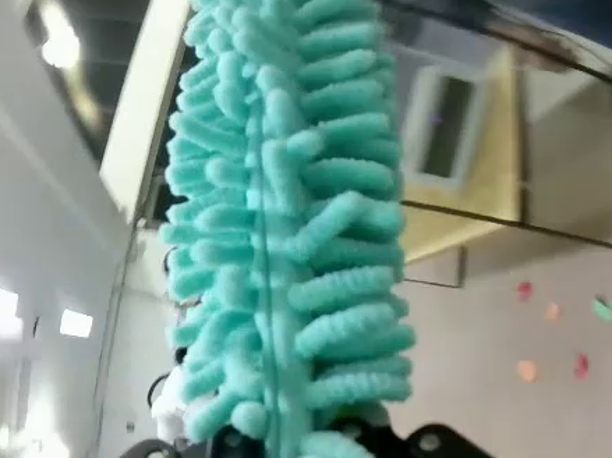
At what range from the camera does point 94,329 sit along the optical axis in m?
4.79

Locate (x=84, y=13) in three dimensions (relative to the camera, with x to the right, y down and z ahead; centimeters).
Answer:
(-273.6, -274.4, 548.2)

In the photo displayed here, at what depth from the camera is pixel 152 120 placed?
18.630 ft

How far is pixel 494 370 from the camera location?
0.69 metres

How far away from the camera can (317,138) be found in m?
0.12

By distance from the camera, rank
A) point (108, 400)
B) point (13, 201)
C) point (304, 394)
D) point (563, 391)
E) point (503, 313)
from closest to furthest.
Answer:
point (304, 394) < point (563, 391) < point (503, 313) < point (13, 201) < point (108, 400)

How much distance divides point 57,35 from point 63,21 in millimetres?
268

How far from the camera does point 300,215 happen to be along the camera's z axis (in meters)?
0.11

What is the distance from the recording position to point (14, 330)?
9.501ft

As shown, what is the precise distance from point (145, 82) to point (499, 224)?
5.92 meters

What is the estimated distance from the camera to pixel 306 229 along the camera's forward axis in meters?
0.11

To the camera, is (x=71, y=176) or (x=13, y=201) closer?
(x=13, y=201)

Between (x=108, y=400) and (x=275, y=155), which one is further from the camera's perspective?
(x=108, y=400)

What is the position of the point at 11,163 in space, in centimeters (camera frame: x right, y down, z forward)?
(-176.1, -40.5, 264.6)

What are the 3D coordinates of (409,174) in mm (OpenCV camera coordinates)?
(115, -60, 550)

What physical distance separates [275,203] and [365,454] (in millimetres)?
58

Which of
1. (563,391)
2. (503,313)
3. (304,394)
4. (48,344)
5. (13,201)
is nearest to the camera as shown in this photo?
(304,394)

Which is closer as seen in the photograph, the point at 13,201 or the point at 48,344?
the point at 13,201

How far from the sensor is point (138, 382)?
5.48 m

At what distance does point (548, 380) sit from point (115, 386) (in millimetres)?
5658

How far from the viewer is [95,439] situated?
513.4 cm

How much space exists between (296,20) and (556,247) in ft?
1.90

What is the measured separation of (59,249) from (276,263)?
4.00m
